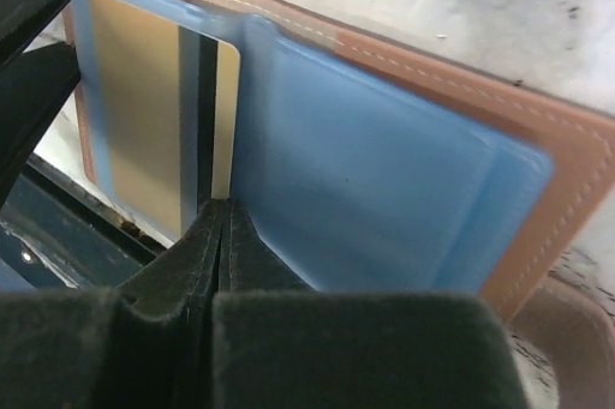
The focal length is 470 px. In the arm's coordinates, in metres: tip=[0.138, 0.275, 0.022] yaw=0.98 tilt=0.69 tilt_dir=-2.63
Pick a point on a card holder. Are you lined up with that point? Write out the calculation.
Card holder: at (371, 186)
Spot straight below the gripper: (245, 191)
Gap right in the image: about 0.045 m
Gap up in the image: about 0.029 m
Image right, in the arm's axes = (cos(yaw), sin(yaw)) = (cos(0.98), sin(0.98)) = (0.557, 0.830)
Image up, in the arm's axes = (-sin(yaw), cos(yaw)) = (-0.830, 0.557)
Move = gap right * image right + gap up * image up = 0.045 * (0.557, 0.830) + 0.029 * (-0.830, 0.557) = (0.001, 0.054) m
New position = tip + move = (0.138, 0.275) + (0.001, 0.054) = (0.139, 0.329) m
Distance to move = sqrt(0.001^2 + 0.054^2) = 0.054 m
Lined up (within 0.02 m)? 0.054 >= 0.02, so no
